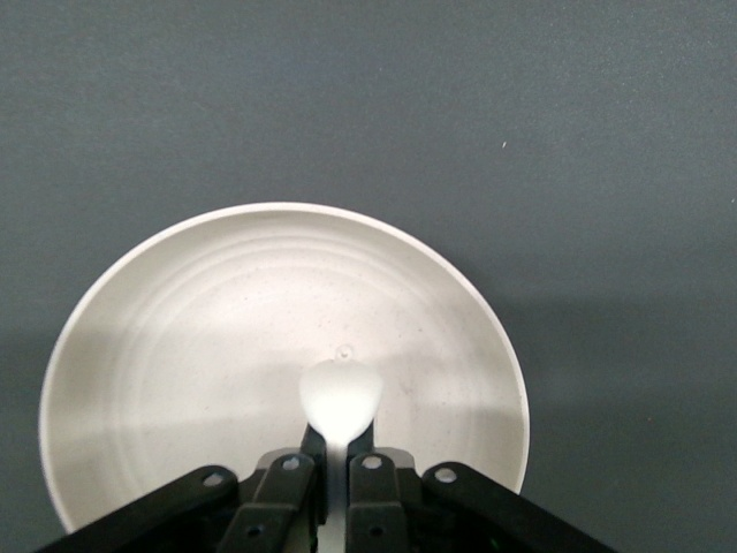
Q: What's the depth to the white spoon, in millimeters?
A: approx. 145 millimeters
